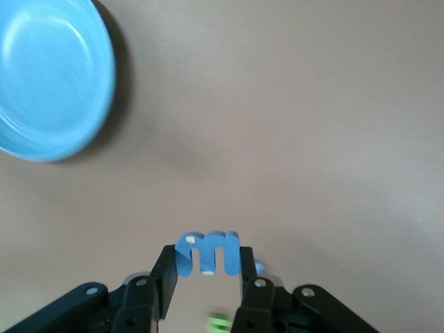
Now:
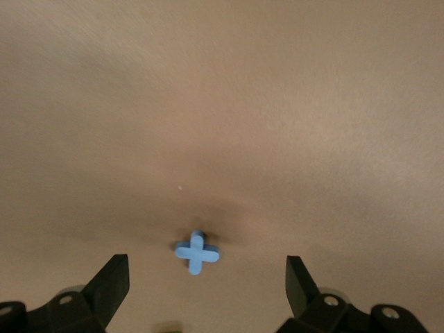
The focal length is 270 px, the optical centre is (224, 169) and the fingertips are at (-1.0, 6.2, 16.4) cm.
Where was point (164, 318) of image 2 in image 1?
[217, 301]
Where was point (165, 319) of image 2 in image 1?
[217, 303]
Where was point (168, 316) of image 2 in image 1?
[220, 302]
